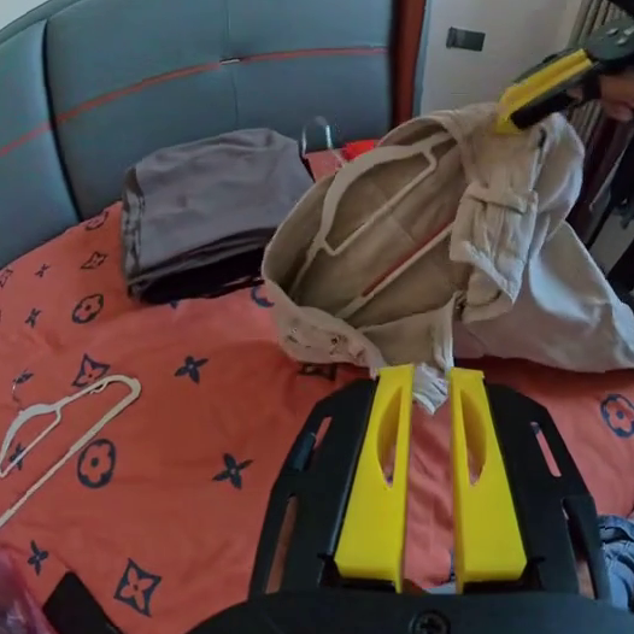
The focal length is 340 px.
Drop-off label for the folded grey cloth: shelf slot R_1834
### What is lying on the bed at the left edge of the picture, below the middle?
It is a white clothes hanger.

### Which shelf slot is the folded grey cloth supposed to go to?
It should go to shelf slot R_1834.

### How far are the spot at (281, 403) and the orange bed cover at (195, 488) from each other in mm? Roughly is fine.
roughly 178 millimetres

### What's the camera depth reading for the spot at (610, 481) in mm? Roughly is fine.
Looks like 338 millimetres.

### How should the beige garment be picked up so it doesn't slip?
Grip it firmly by the waistband.

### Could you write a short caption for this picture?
Yellow-tipped grippers handle clothing over a patterned bed.

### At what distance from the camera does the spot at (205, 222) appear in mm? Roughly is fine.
Depth: 654 millimetres.

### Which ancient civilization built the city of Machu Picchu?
Machu Picchu was built by the Inca civilization.

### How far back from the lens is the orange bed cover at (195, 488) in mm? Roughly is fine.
431 millimetres or so.

